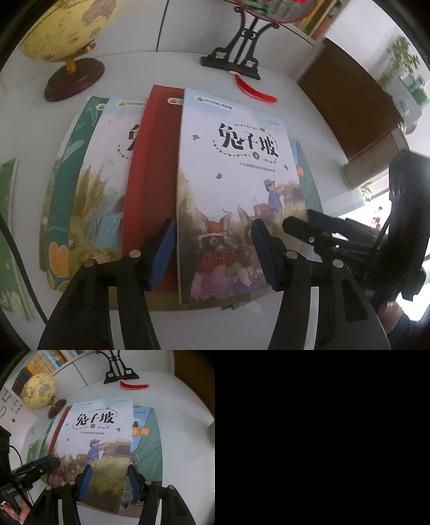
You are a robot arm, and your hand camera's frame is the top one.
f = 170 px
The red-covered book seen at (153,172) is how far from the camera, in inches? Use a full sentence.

The distance between the lens and the red-covered book seen at (153,172) is 5.3 in.

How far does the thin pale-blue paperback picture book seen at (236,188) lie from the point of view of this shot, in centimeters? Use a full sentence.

Measured from the camera, the thin pale-blue paperback picture book seen at (236,188) is 15.4 cm away.

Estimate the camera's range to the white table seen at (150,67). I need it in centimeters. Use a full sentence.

The depth of the white table seen at (150,67) is 25.8 cm.

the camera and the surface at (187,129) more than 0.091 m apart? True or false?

true

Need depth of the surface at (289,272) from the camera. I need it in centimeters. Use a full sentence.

The surface at (289,272) lies at roughly 6.3 cm from the camera.

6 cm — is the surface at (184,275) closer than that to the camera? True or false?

false

